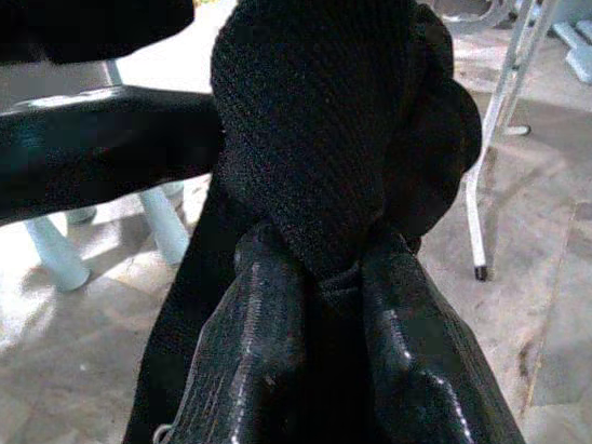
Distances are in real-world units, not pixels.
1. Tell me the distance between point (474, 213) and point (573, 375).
about 14.6 inches
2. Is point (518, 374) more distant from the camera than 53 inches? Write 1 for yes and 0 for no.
0
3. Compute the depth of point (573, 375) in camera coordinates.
about 32.7 inches
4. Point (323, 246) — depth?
about 2.9 inches
